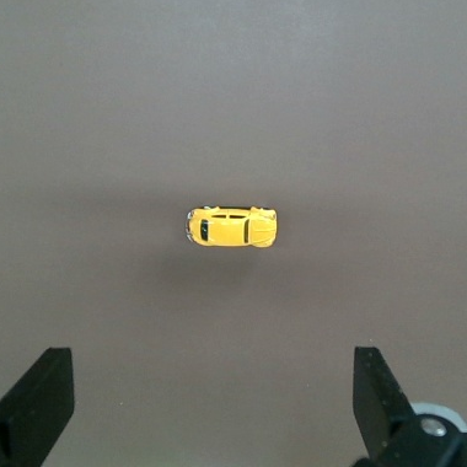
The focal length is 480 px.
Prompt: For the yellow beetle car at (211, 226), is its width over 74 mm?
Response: No.

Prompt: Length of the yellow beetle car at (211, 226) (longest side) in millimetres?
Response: 109

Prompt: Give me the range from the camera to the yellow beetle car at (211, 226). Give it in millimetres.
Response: 560

